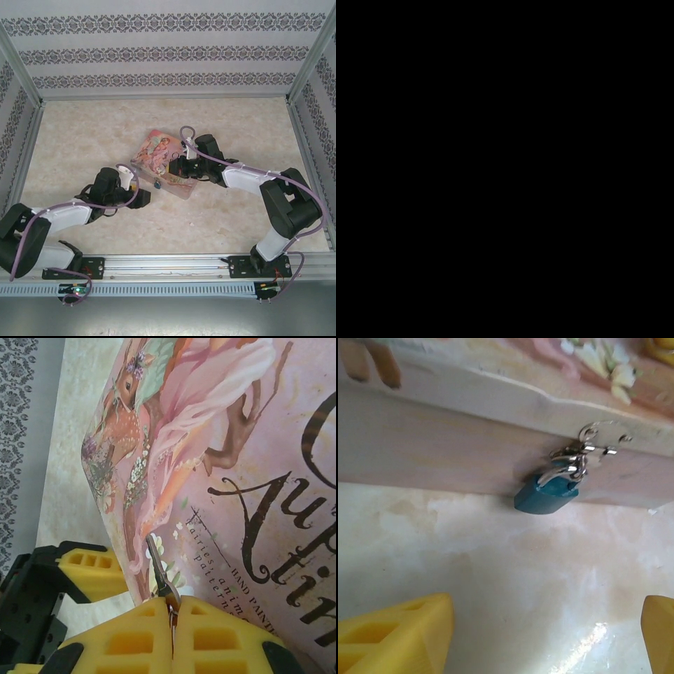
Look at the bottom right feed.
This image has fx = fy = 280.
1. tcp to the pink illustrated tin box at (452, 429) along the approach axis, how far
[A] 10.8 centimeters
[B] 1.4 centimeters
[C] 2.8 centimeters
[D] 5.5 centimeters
C
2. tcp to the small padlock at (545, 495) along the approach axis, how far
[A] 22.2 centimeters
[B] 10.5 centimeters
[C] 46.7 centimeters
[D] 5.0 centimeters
D
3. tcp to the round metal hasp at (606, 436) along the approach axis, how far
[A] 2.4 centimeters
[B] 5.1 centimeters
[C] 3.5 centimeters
C
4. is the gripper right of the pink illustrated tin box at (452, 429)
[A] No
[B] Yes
B
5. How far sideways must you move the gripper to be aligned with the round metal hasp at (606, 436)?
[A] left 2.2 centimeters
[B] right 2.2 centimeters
B
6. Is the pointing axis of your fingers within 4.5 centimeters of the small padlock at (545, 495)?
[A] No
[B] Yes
B
